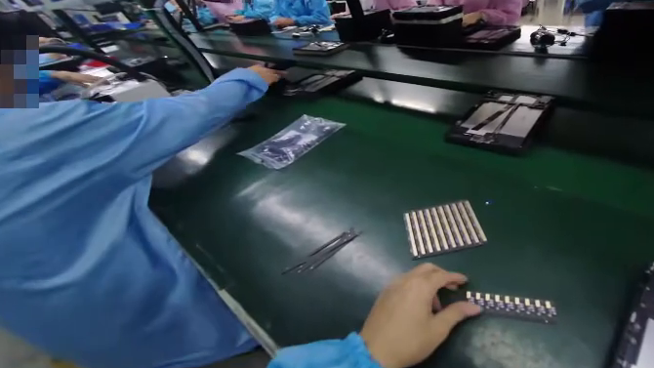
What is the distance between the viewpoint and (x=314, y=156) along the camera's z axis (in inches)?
26.08

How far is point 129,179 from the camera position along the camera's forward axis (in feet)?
2.32

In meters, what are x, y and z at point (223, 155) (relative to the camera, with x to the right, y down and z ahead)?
(-0.220, -0.094, 0.772)

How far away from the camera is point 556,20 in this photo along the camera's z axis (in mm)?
2163

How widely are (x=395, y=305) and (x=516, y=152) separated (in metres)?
0.35

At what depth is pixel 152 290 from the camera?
2.587 ft

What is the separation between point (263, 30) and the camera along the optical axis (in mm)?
1947

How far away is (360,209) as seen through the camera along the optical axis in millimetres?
506

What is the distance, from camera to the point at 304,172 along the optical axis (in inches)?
25.00

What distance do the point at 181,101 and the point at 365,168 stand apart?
0.43 metres

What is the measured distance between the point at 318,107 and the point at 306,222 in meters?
0.46

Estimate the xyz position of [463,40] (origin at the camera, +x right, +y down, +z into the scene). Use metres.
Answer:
(0.471, -0.685, 0.909)

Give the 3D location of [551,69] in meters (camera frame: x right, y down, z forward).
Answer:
(0.707, -0.472, 0.754)

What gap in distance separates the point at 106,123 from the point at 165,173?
0.20 metres

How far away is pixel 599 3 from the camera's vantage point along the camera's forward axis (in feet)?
1.97

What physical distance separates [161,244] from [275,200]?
0.29 meters

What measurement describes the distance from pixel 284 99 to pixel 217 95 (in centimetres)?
19.4

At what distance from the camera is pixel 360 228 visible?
1.612 feet
